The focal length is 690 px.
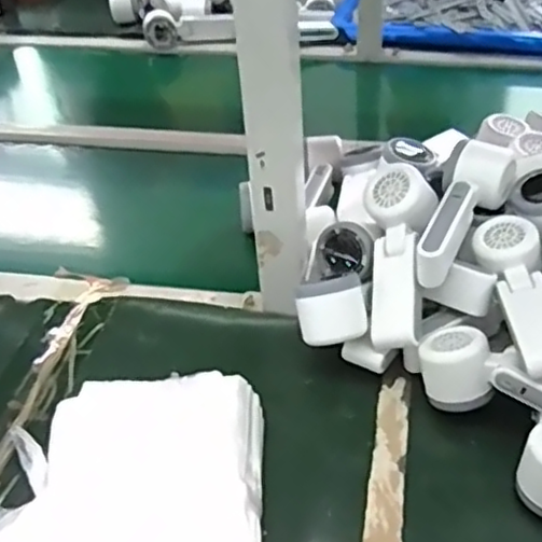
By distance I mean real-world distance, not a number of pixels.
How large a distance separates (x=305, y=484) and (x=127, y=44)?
1.011 m

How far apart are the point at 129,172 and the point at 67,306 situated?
174.8 cm

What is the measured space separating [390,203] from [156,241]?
2.053 meters

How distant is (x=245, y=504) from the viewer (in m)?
0.488

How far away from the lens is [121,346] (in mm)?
653

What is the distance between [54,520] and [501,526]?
0.318 meters

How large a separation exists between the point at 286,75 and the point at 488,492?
35.8 cm

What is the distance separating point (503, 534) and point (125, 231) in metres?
2.227

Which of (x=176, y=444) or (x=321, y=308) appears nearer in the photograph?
(x=176, y=444)

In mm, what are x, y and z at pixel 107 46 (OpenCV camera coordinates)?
(-300, -412, 1301)

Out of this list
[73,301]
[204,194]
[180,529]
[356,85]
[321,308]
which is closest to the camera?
[180,529]

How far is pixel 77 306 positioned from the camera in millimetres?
719

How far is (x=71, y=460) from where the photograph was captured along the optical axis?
519 mm

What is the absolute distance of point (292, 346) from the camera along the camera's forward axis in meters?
0.641

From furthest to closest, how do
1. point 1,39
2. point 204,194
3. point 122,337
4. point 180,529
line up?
point 204,194, point 1,39, point 122,337, point 180,529

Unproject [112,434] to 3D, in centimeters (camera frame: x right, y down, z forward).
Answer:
(-12.0, 12.5, 53.6)

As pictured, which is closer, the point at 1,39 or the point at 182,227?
the point at 1,39

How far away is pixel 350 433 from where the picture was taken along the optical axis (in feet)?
1.876

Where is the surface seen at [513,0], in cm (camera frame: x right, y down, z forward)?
(43.2, -48.2, 121.4)

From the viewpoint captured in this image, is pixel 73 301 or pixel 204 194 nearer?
pixel 73 301

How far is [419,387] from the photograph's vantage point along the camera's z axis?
59.8 cm

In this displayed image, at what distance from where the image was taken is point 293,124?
562 millimetres

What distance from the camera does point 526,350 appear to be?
518mm
